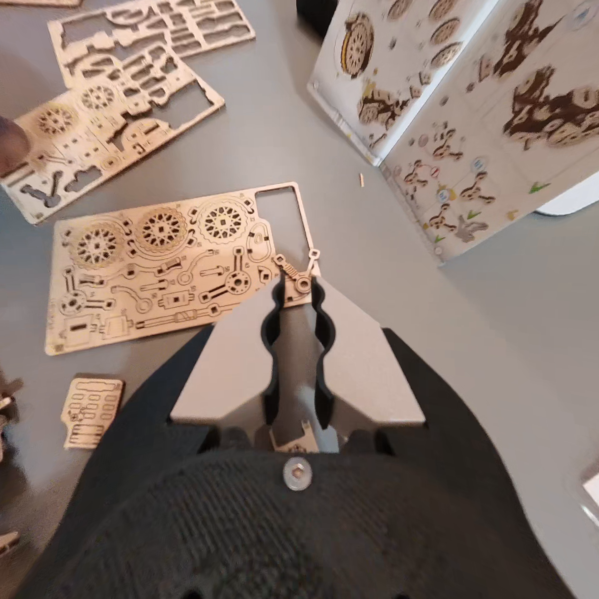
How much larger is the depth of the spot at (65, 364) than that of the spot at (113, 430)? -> 8.4 centimeters
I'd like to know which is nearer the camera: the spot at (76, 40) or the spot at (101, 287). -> The spot at (101, 287)
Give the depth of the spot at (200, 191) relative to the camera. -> 18.0 centimeters
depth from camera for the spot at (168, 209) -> 17.3 centimeters
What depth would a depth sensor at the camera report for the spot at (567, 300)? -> 15.9 centimeters
